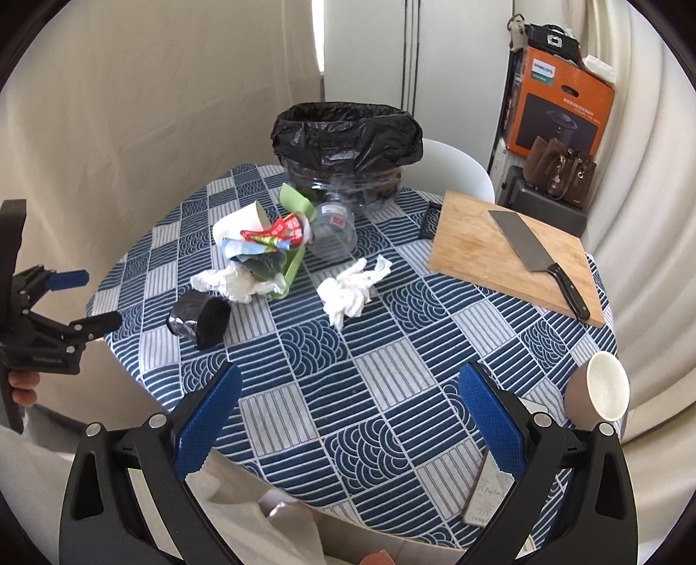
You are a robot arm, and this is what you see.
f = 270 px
Say the depth of the spot at pixel (223, 136). (Unit: millimeters) Format: JSON

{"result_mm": 812}

How much more distant from the viewpoint is the spot at pixel (368, 232) than the spot at pixel (309, 226) (millimeters)? Format: JSON

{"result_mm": 91}

How much more depth does the spot at pixel (440, 328) have than the spot at pixel (422, 480) (millimeters)? Format: JSON

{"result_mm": 119}

What is the distance between the camera and the spot at pixel (572, 285) (millimeters)? Format: JSON

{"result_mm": 330}

how far away is the spot at pixel (266, 237) from the camera in this shot
(Unit: millimeters) Format: JSON

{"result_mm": 342}

Find the real distance, not the image one, between the spot at pixel (368, 232) and the spot at pixel (422, 480). (Unit: millimeters) Format: JSON

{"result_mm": 391}

